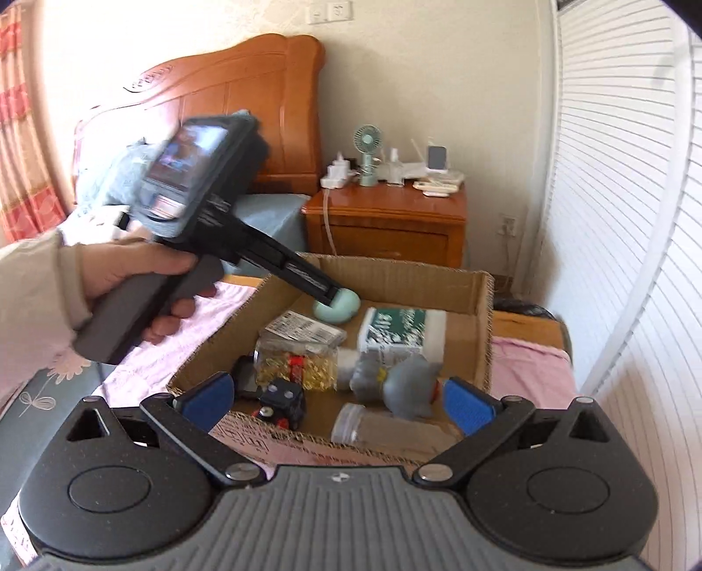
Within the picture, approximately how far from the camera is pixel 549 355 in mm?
328

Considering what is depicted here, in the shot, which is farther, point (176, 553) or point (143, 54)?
point (143, 54)

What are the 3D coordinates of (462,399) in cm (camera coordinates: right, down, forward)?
(4.4, 3.6, 11.0)

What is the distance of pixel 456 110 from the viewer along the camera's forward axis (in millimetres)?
965

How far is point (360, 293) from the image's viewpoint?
422mm

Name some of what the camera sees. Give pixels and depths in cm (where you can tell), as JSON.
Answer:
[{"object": "box", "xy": [485, 334], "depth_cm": 28.5}, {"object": "mint case", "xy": [340, 307]}, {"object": "clear vial", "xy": [351, 424]}, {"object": "grey shark toy", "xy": [405, 387], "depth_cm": 25.5}]

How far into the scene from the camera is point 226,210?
0.170 metres

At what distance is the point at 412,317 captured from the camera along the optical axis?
0.321 m

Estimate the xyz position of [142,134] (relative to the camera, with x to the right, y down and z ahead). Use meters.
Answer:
(-0.955, -0.801, 1.202)

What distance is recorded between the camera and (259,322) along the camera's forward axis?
0.369m

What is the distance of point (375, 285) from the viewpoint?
0.409 metres

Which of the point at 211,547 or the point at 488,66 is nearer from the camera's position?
the point at 211,547

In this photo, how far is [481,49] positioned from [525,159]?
43.4cm

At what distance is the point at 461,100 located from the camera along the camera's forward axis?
93.7 centimetres

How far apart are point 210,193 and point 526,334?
0.376 meters

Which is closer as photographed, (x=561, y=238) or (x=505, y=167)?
(x=561, y=238)

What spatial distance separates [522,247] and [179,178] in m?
1.309

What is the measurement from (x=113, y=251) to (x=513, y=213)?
1291mm
